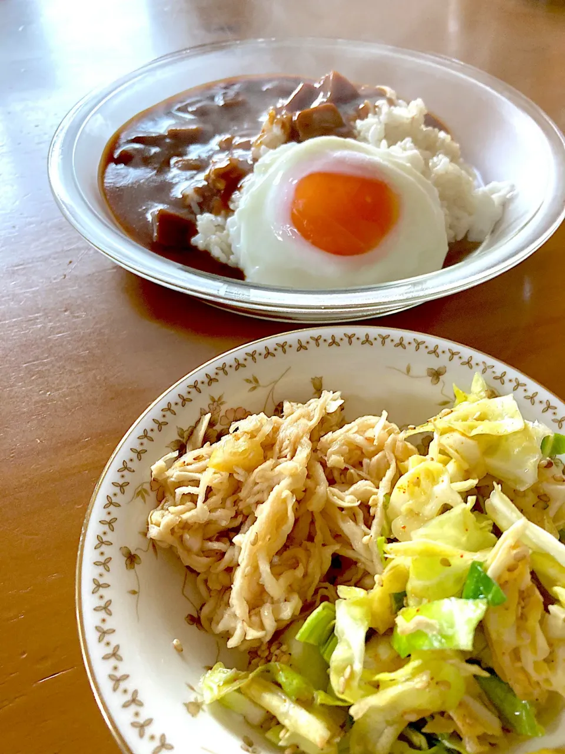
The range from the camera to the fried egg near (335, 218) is 14.9 inches.
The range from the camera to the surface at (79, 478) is 11.8 inches.
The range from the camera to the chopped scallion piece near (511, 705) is 9.0 inches.
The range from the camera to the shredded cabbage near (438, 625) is 8.7 inches.
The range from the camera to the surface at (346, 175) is 15.2 inches.
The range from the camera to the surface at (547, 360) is 12.9 inches.
